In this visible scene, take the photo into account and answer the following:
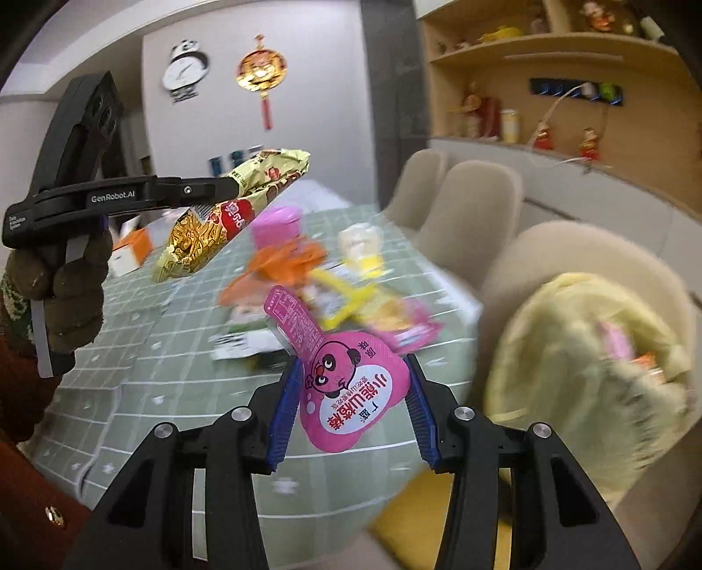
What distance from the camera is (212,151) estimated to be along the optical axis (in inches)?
66.08

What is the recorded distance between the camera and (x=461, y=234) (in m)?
0.93

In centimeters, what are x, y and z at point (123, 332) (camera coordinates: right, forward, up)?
(-37.7, 32.8, -6.2)

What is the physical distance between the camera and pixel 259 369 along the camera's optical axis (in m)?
0.27

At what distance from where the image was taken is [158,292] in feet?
1.40

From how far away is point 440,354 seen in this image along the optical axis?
26.3 cm

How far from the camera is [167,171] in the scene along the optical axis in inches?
63.93

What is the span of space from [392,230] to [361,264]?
0.834 ft

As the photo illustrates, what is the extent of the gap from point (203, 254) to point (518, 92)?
147.4 cm

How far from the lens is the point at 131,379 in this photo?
0.808 feet

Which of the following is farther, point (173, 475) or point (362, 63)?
point (362, 63)

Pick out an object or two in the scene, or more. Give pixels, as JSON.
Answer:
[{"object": "yellow trash bag", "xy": [588, 364]}]

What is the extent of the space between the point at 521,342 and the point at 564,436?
0.402ft

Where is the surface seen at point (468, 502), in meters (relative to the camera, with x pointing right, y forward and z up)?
(0.026, 0.043, -0.046)

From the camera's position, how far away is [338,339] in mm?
115

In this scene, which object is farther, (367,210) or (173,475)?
(367,210)

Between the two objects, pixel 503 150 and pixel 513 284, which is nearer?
pixel 513 284

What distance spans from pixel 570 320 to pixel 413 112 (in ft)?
5.38
